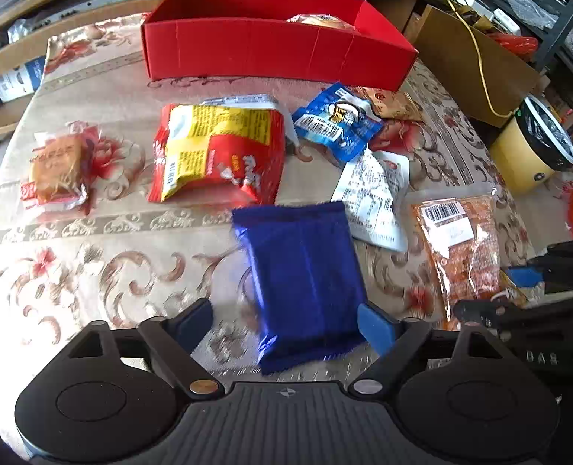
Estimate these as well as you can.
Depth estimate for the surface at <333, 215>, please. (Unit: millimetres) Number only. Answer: 180
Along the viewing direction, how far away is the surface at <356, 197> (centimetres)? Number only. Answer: 19.7
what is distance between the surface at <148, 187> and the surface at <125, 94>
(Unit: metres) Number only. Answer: 0.129
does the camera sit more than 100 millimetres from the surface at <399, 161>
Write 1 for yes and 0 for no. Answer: 1
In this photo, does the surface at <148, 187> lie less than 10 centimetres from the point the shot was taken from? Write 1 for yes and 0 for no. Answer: 0
